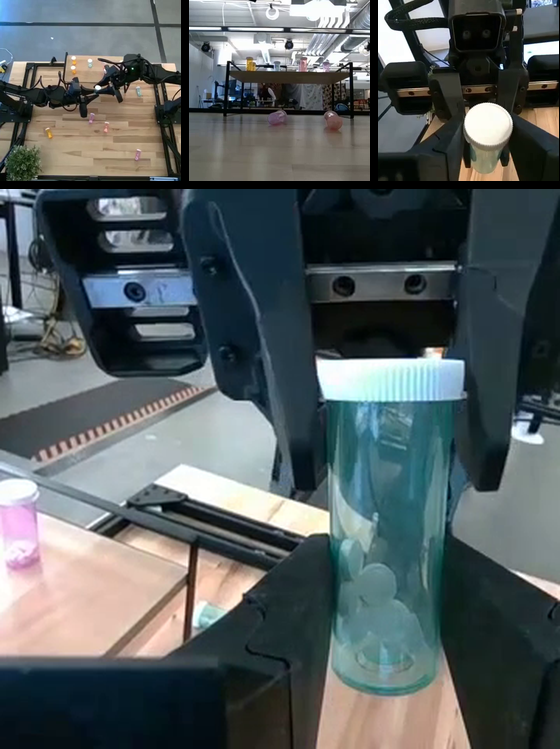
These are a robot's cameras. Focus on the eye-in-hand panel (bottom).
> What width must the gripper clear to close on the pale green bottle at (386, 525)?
~2.3 cm.
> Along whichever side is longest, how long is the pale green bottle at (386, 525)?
~6.4 cm.
